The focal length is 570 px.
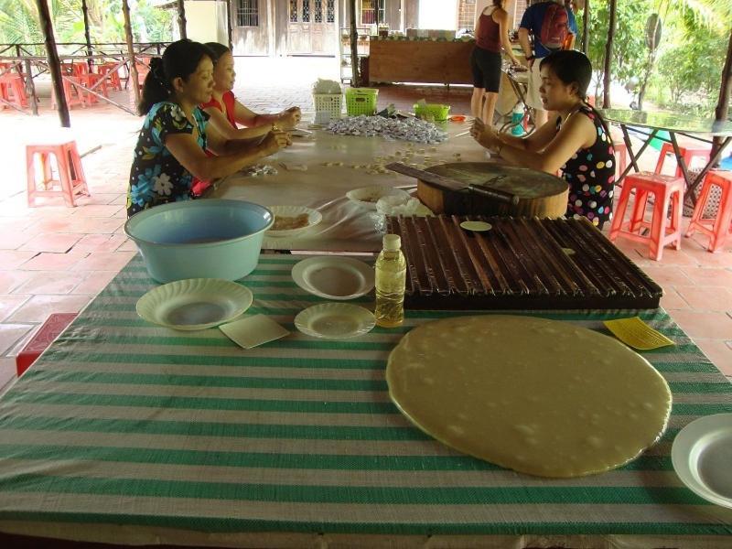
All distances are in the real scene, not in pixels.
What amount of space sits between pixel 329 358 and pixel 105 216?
146 inches

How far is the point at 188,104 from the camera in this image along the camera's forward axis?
2168 millimetres

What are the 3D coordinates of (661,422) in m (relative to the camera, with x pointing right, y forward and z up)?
(0.44, 0.86, -0.22)

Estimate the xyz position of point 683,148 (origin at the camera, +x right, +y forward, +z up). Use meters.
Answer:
(2.38, 4.30, 0.94)

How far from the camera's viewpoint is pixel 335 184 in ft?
6.99

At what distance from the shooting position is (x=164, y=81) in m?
2.17

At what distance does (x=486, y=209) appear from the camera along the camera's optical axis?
1.59 metres

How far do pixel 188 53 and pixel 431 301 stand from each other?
142 cm

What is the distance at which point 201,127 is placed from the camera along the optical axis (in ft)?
7.79

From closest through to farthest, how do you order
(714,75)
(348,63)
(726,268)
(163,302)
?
1. (163,302)
2. (726,268)
3. (714,75)
4. (348,63)

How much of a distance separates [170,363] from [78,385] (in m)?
0.15

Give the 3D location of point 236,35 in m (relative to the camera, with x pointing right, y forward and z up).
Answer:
(-3.70, 16.41, 6.83)

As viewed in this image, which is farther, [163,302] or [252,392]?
[163,302]

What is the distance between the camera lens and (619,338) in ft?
3.55

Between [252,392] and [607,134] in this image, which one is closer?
[252,392]

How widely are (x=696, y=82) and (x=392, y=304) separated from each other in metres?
9.62

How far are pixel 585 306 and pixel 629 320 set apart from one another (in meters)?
0.09

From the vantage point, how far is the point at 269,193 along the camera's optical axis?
203 cm

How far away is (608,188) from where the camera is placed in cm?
247

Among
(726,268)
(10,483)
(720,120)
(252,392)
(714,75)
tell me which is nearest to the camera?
(10,483)

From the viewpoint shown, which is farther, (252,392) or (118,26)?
(118,26)

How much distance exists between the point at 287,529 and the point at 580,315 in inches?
29.6

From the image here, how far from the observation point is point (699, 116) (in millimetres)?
4316
